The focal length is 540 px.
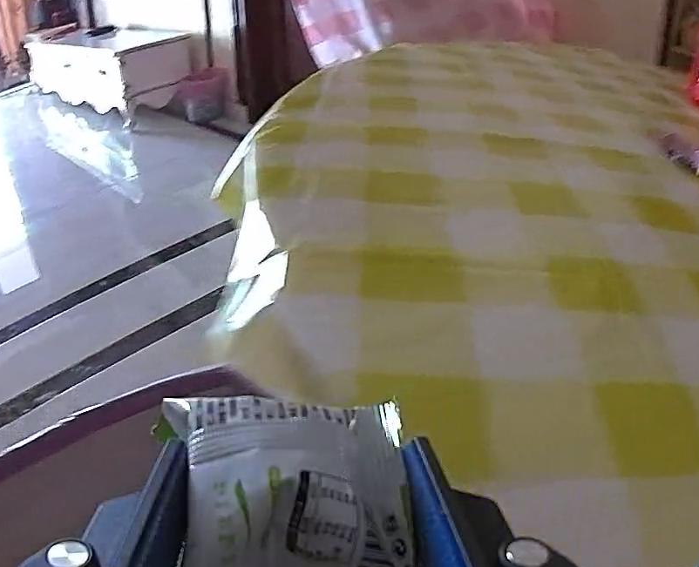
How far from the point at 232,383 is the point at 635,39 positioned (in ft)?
5.064

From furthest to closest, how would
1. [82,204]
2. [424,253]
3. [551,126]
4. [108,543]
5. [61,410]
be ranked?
[82,204] → [61,410] → [551,126] → [424,253] → [108,543]

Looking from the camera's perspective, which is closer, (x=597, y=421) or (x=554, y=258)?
(x=597, y=421)

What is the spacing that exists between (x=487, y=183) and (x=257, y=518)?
1.207 ft

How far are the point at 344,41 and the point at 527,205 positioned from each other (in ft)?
3.319

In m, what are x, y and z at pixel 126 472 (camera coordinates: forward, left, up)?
(0.252, 0.116, -0.099)

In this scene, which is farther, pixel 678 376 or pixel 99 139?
pixel 99 139

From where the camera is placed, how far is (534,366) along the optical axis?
0.820 ft

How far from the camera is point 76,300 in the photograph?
5.135 feet

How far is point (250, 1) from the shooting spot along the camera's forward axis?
7.945 ft

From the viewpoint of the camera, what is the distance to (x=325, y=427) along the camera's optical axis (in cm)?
11.8

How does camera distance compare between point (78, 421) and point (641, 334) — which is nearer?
point (78, 421)

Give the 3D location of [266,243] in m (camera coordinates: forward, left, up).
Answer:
(0.343, 0.053, 0.026)

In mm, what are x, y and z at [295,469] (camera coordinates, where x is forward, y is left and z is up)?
(100, 10, -36)

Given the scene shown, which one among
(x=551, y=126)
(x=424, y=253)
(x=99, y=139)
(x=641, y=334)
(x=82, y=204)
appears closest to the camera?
(x=641, y=334)

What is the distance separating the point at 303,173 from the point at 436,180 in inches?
4.10

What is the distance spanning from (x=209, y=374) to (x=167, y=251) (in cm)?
164.3

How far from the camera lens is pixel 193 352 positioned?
55.01 inches

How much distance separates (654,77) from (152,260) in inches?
62.58

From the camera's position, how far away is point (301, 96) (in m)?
0.600

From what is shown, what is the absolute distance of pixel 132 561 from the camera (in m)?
0.072

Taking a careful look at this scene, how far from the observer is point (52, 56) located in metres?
3.224

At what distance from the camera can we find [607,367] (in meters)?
0.248
